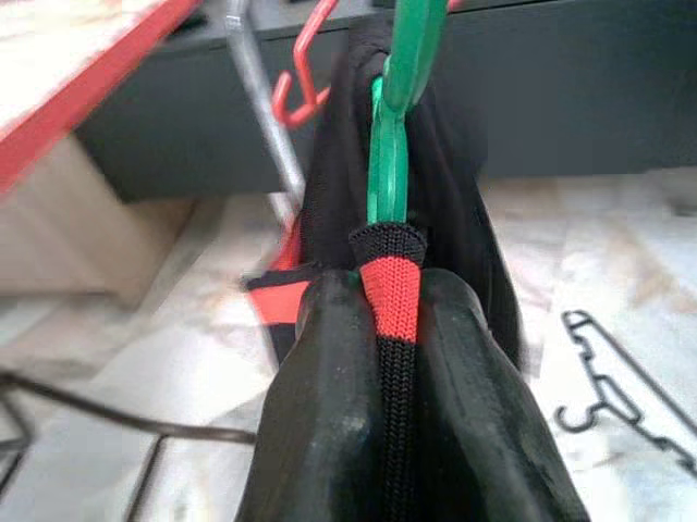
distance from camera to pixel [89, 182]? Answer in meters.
0.919 meters
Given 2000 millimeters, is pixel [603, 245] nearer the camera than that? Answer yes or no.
yes
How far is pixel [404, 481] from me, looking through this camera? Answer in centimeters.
6.3 centimeters
